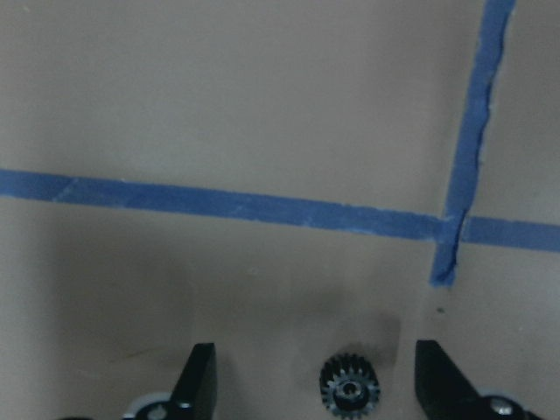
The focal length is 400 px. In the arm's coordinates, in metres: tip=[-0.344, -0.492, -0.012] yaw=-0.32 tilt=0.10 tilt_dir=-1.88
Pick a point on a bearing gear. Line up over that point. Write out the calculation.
Bearing gear: at (348, 384)
Where the gripper would land: (313, 356)
Error right in the image ≈ 0.013 m
Error up in the image ≈ -0.006 m
Image right, in the arm's axes = (cos(yaw), sin(yaw)) = (cos(-0.32), sin(-0.32)) = (0.949, -0.315)
Image up, in the arm's axes = (-sin(yaw), cos(yaw)) = (0.315, 0.949)
Move = error right × image right + error up × image up = 0.013 × (0.949, -0.315) + (-0.006) × (0.315, 0.949) = (0.010, -0.010) m
Goal = tip + move = (-0.344, -0.492) + (0.010, -0.010) = (-0.334, -0.502) m
Distance to move = √(0.010² + (-0.010)²) = 0.014 m
Lined up before moving (within 0.02 m)? 0.014 < 0.02, so yes
